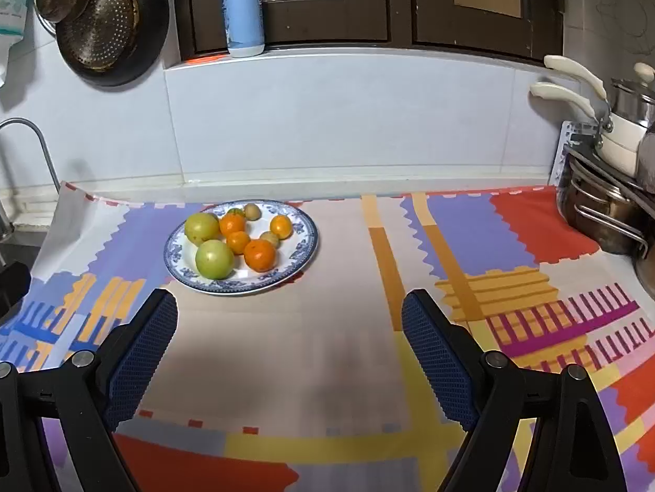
Check whether the orange at (259, 255) measures more than 20 millimeters from side to side. Reply YES or NO. Answer: YES
I want to know how far the plate at (294, 252) is from the camera. Answer in mm. Answer: 423
Which one is more in the foreground, the orange at (259, 255) or the patterned cloth? Answer: patterned cloth
